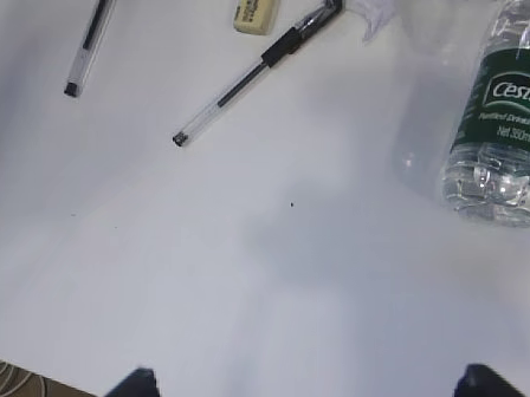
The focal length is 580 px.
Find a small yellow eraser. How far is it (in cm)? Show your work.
Position in the image: (253, 18)
Opposite edges: (234, 17), (273, 17)
Apparent size = 273 - 234 = 39 px
Physical size ≈ 2.7 cm
Distance from the camera = focal length * physical size / apparent size = 580 * 2.7 / 39 = 40.2 cm
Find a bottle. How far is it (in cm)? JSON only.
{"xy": [514, 138], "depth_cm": 29.6}
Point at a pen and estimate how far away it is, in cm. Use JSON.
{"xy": [88, 47], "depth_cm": 43.6}
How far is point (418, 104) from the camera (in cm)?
37.2
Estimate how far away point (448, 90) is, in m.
0.37
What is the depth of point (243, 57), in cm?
40.7
